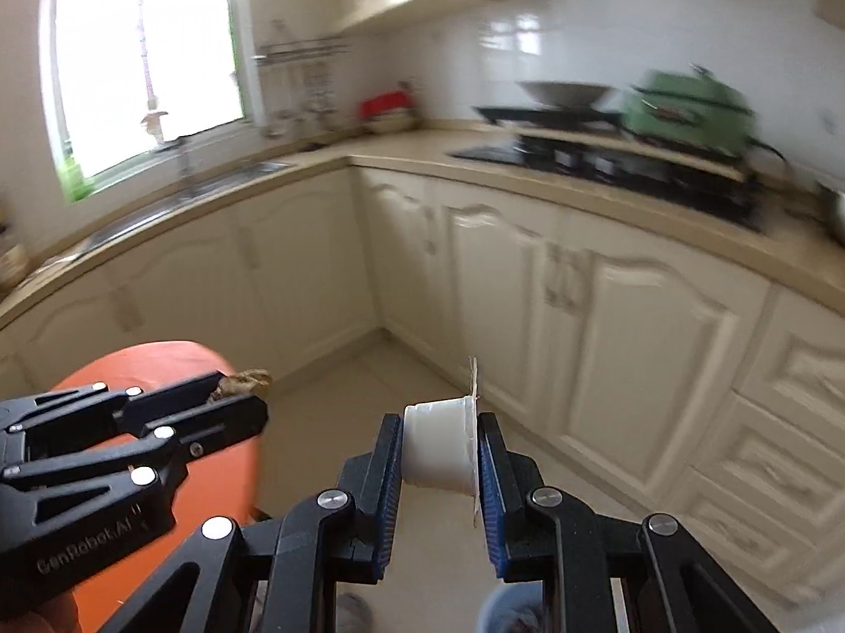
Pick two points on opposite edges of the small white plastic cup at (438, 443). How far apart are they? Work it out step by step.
Actual span ≈ 2.7 cm
Endpoints: (438, 401), (439, 489)
Apparent span = √((439 - 438)² + (489 - 401)²) = 88 px
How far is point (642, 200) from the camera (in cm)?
55.2
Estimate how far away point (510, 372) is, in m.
1.010
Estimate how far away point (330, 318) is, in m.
1.355
